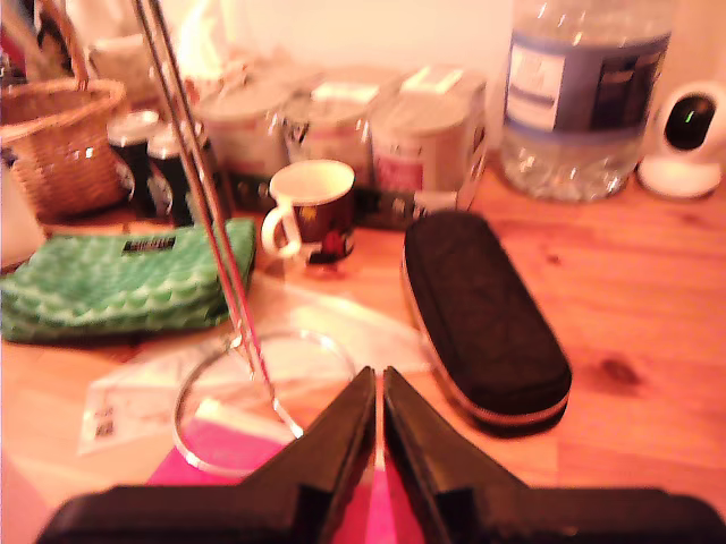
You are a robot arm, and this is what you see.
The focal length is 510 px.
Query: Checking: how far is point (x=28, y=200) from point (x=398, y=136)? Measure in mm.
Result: 425 mm
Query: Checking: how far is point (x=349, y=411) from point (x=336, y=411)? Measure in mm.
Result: 3 mm
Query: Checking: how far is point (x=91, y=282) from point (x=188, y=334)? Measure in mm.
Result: 118 mm
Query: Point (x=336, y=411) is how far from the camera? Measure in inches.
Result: 4 in
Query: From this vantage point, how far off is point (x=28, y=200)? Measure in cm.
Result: 58 cm
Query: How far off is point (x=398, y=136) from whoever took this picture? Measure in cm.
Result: 49 cm
